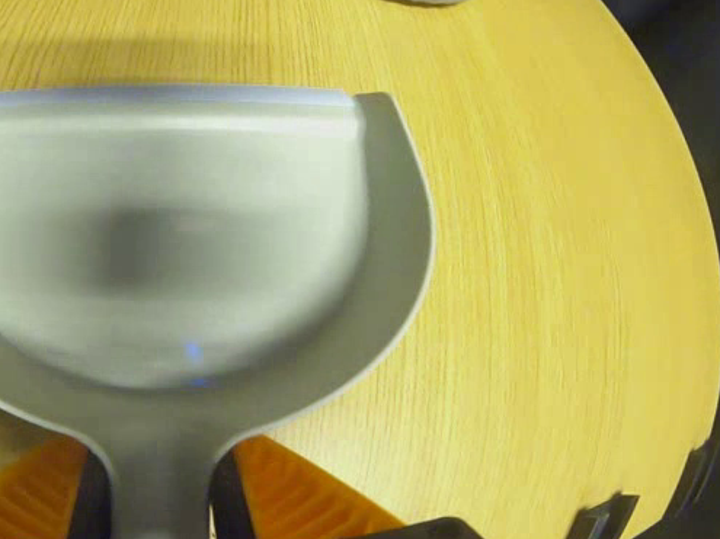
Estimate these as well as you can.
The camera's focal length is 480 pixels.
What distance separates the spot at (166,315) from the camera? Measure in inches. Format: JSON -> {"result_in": 6.1}
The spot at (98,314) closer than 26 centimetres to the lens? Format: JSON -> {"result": true}
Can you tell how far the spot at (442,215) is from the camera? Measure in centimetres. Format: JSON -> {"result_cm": 22.7}
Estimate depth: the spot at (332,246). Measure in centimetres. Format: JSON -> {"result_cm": 18.3}
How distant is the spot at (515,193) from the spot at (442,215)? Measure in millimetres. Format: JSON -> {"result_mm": 56}
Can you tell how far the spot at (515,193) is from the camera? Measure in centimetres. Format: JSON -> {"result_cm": 25.0}
